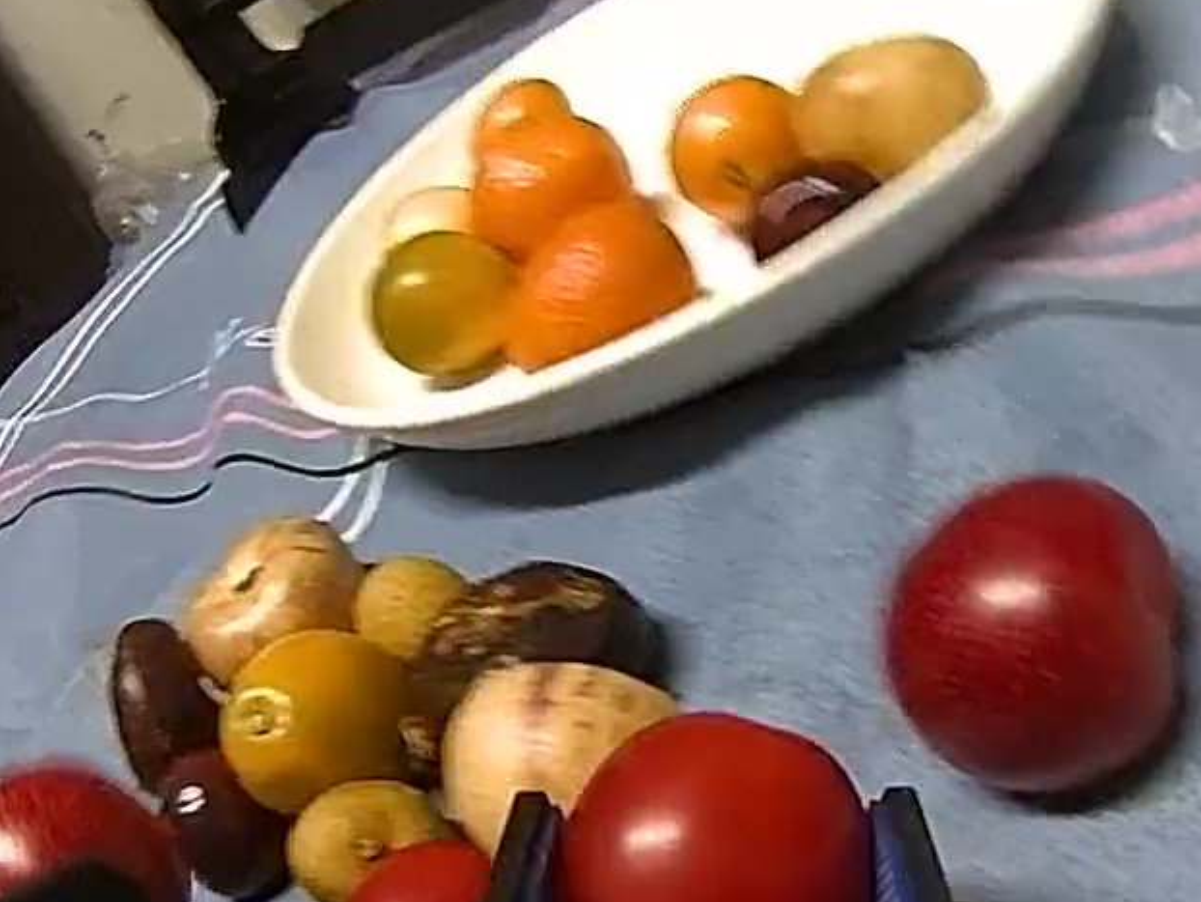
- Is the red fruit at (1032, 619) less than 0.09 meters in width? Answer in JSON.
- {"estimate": true}
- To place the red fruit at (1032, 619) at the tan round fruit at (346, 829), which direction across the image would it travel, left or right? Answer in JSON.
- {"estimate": "left"}
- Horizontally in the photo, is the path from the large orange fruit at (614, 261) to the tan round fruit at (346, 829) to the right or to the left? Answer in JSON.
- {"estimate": "left"}
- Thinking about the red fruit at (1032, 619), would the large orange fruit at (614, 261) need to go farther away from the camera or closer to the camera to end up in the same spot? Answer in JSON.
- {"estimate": "closer"}
